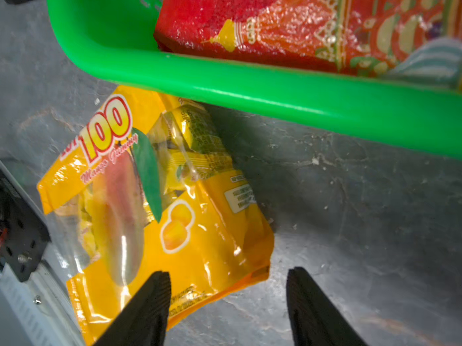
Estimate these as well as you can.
* **gap fingertips the yellow-orange candy bag at (150, 198) (mm):** 78
* **the red bag at (455, 28) target offset from the fingertips (mm):** right by 83 / up by 92 / forward by 32
